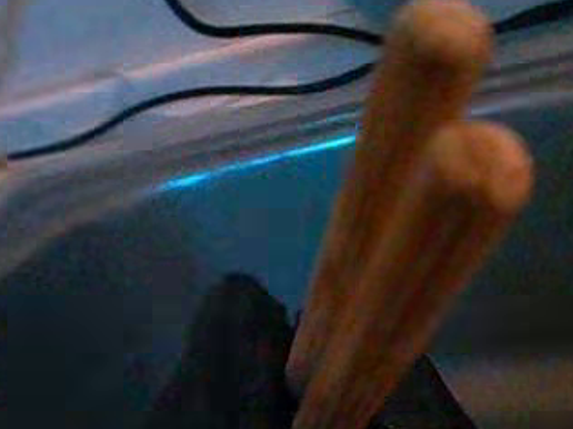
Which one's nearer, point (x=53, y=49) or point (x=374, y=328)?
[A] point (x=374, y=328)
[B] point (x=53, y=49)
[A]
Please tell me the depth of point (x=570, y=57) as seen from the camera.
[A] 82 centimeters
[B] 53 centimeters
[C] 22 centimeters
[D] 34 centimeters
[D]
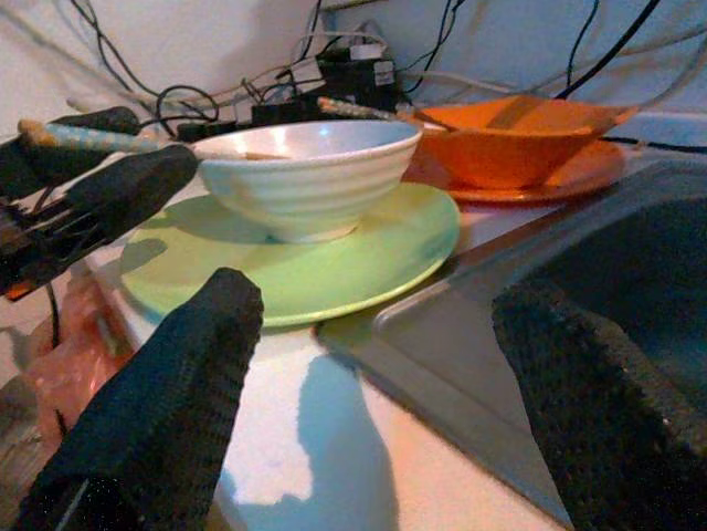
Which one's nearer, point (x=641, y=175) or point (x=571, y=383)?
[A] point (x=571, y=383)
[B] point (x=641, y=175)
[A]
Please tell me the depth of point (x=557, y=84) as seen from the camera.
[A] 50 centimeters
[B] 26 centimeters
[A]
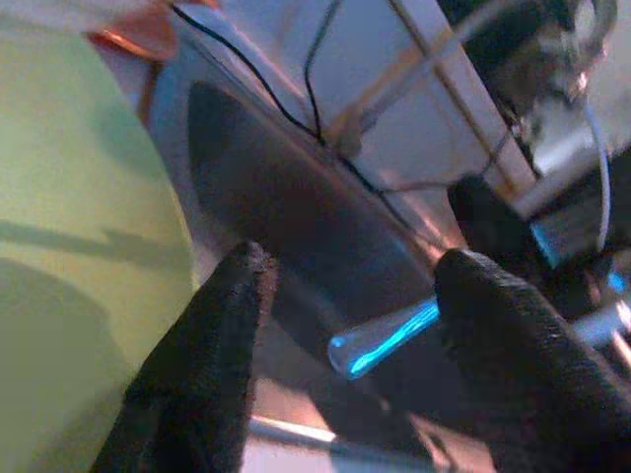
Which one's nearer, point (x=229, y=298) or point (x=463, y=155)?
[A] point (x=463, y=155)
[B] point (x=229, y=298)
[B]
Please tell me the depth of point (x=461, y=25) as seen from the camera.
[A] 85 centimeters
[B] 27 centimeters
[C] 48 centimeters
[C]
